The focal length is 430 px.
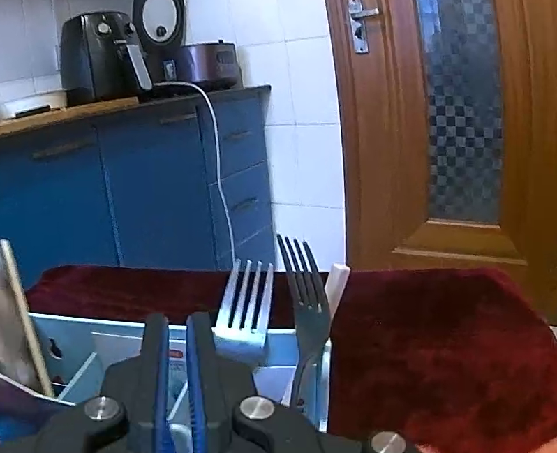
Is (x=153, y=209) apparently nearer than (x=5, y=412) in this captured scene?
No

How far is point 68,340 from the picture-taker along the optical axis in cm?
22.1

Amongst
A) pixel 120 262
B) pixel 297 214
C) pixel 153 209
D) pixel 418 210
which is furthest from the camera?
pixel 297 214

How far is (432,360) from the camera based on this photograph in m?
0.326

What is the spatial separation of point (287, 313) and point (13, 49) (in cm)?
125.0

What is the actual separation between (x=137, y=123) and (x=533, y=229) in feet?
4.093

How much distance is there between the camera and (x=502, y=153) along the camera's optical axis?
1.221 meters

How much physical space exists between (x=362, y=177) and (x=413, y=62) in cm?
42.5

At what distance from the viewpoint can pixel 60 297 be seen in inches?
17.73

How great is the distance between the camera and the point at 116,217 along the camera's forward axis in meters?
0.943

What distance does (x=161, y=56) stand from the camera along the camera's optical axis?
4.421 ft

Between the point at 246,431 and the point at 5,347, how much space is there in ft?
0.654

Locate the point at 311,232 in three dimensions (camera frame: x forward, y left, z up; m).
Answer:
(1.635, -0.127, -0.021)

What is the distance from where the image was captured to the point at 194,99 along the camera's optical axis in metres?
1.159

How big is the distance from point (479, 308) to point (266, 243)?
1292 millimetres

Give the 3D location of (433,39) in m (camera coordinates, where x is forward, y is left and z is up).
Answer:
(1.191, -0.512, 0.563)

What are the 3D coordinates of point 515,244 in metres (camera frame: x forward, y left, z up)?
(1.279, -0.806, -0.063)

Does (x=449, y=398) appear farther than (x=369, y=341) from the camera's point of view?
No

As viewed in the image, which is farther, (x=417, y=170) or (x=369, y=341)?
(x=417, y=170)

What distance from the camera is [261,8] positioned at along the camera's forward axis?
140.1 centimetres

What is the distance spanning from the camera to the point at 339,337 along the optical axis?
37.1cm

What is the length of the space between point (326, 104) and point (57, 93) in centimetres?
87.5

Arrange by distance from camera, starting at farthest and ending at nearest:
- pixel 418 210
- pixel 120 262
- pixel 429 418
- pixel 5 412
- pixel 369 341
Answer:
pixel 418 210 > pixel 120 262 > pixel 369 341 > pixel 429 418 > pixel 5 412
